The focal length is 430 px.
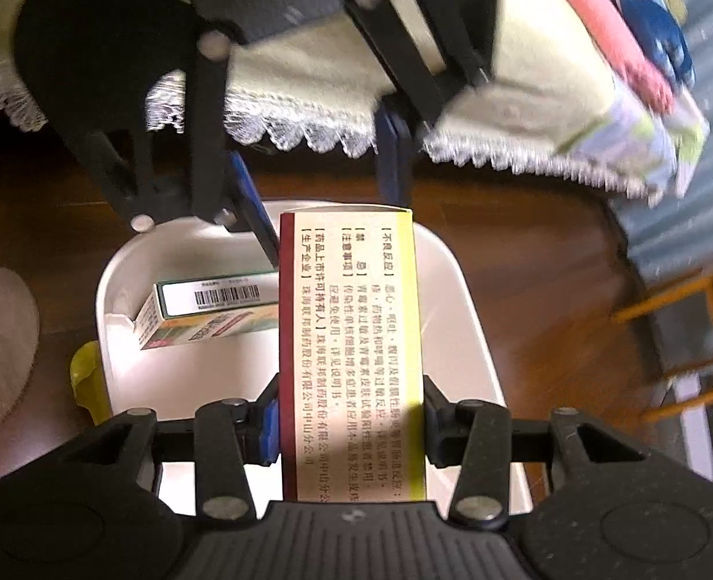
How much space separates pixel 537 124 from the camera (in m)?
0.61

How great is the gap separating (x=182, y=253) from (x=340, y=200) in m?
0.47

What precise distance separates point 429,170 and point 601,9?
0.49 m

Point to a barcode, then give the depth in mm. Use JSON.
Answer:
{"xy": [227, 295], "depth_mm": 219}

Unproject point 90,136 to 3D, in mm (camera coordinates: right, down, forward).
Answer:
(-69, -39, 92)

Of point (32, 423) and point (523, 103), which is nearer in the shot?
point (32, 423)

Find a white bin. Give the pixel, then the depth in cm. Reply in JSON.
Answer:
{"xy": [471, 324], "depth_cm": 29.1}

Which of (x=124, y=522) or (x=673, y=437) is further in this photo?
(x=673, y=437)

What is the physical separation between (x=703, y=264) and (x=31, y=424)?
1.84 meters

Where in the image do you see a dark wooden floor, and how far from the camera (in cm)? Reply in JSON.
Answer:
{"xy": [547, 255], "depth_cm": 102.7}

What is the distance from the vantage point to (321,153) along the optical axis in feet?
2.15

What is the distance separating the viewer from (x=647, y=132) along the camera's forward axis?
0.82 meters

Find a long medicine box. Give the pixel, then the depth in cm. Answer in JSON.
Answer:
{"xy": [355, 354], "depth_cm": 12.0}

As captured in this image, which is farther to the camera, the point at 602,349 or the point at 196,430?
the point at 602,349

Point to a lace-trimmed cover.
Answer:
[507,98]

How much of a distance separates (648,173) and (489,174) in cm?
60.9

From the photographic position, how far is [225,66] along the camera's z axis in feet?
0.31

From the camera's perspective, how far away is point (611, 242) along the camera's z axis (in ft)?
4.65

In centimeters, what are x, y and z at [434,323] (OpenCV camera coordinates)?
(5.7, 2.4, 31.1)

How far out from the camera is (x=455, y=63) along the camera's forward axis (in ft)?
0.41

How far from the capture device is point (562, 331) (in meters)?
0.95

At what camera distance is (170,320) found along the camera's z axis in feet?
0.66
